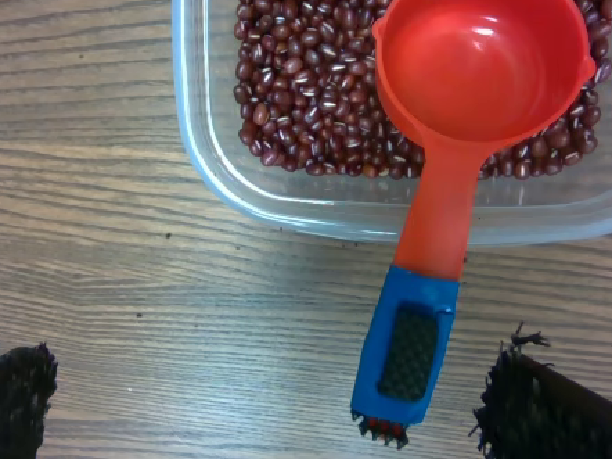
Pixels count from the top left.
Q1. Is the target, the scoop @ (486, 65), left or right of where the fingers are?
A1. right

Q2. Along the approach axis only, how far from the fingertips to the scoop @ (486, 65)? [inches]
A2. 3.7

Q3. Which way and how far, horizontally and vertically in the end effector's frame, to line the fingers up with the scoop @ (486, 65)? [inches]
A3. 2.9 to the right, 2.0 up

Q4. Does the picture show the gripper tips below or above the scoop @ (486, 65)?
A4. below

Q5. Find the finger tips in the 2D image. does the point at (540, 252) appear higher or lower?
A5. higher

